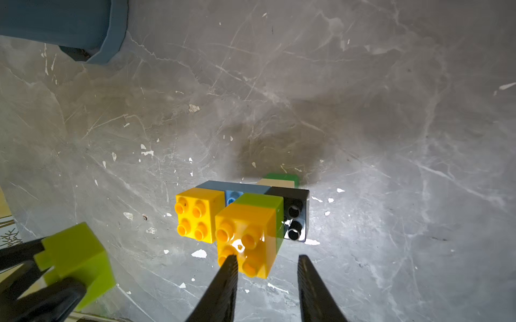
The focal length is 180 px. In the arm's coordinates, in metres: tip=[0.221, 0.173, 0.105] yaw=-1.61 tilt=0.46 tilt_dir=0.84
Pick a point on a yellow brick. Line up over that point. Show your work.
Yellow brick: pixel (246, 224)
Spot straight below the gripper: (269, 257)
Error right in the picture ≈ -0.013 m
Error up in the picture ≈ 0.018 m
Picture right, in the arm's axes = (cos(yaw), sin(yaw)) = (cos(-1.61), sin(-1.61)) = (-0.039, -0.999)
Picture up, in the arm's axes = (-sin(yaw), cos(yaw)) = (0.999, -0.039)
Move = error right · picture right + error up · picture up = -0.013 · (-0.039, -0.999) + 0.018 · (0.999, -0.039) = (0.018, 0.012) m
Target = tip + move = (0.221, 0.173) + (0.018, 0.012) = (0.239, 0.185) m
Length of the move = √(0.018² + 0.012²) = 0.022 m
Lined up before moving (within 0.02 m)? 0.022 ≥ 0.02, so no
